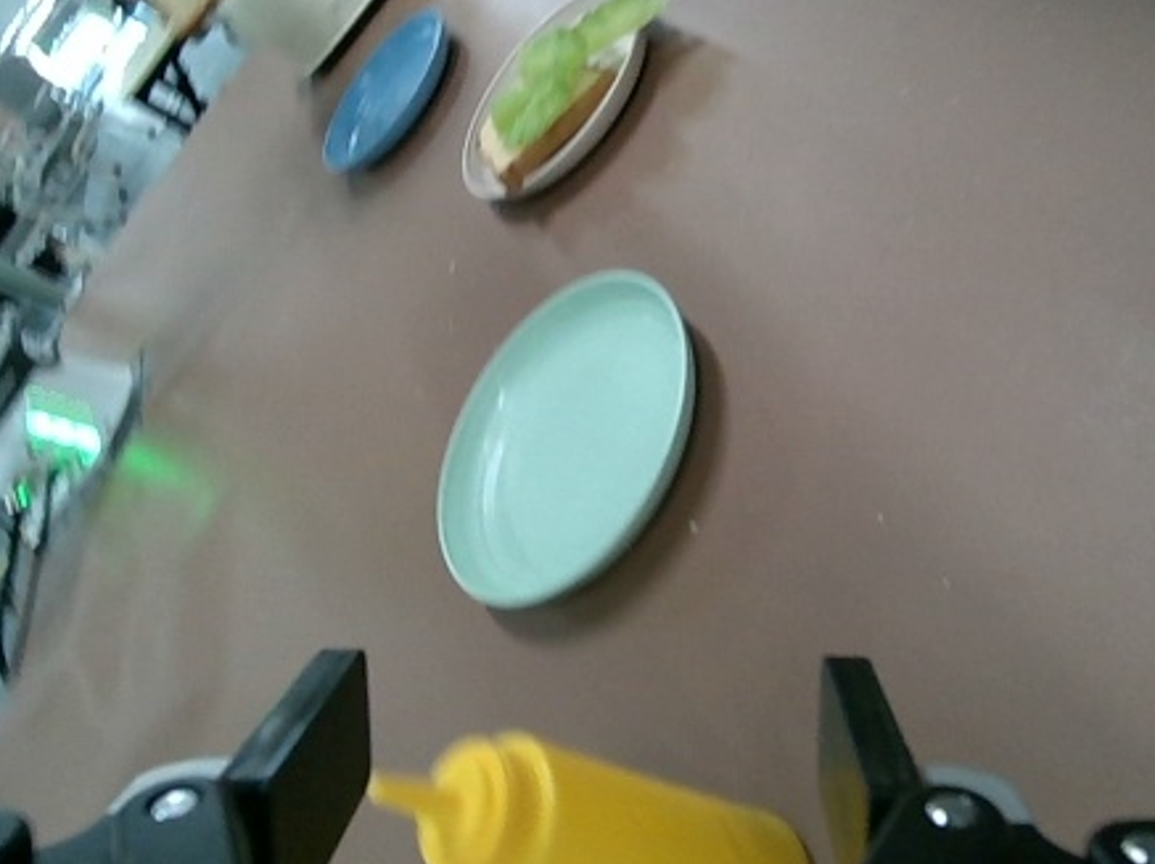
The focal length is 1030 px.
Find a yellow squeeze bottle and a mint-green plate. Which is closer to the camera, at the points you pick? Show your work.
Yellow squeeze bottle: pixel (540, 833), depth: about 29.0 cm
Mint-green plate: pixel (569, 437), depth: about 58.9 cm
Depths: 29.0 < 58.9
Closer: yellow squeeze bottle
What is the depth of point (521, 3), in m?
0.993
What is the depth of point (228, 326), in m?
1.134
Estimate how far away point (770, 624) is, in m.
0.440
